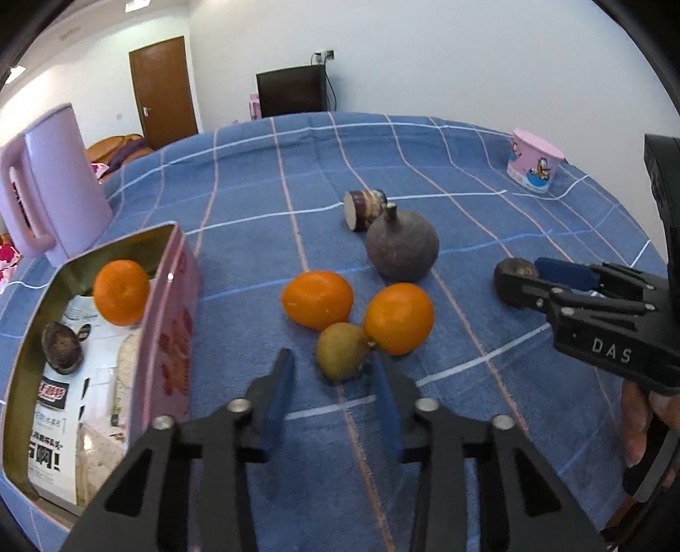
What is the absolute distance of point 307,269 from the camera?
182 mm

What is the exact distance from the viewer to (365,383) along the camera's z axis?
125mm

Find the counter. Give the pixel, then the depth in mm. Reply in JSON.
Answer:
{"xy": [264, 178], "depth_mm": 295}

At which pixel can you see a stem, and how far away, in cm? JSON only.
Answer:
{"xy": [391, 211], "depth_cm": 14.0}

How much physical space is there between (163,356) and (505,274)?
0.645ft

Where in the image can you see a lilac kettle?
(55, 187)

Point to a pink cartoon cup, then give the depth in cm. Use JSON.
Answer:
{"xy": [534, 168], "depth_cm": 28.6}

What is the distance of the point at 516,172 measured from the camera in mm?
322

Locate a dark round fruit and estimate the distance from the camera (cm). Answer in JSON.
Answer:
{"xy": [511, 266], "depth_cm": 15.4}

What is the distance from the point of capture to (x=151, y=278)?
18.0 centimetres

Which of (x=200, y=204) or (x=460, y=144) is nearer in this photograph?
(x=200, y=204)

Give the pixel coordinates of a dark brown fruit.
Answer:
(62,348)

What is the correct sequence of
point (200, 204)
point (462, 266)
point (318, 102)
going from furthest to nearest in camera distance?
point (318, 102) → point (200, 204) → point (462, 266)

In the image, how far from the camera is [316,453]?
0.101 metres

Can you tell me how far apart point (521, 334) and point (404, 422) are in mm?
126

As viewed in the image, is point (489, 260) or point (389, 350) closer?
point (389, 350)

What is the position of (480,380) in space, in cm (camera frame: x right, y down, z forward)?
(8.2, 5.0, 12.1)

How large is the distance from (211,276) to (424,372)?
15.9 centimetres

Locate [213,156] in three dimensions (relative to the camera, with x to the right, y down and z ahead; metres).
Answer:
(-0.167, -0.188, 0.304)

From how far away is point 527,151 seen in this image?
0.279m

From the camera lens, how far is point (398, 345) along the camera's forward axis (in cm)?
12.2

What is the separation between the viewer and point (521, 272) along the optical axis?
0.487ft

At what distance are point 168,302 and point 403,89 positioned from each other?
1.409 m
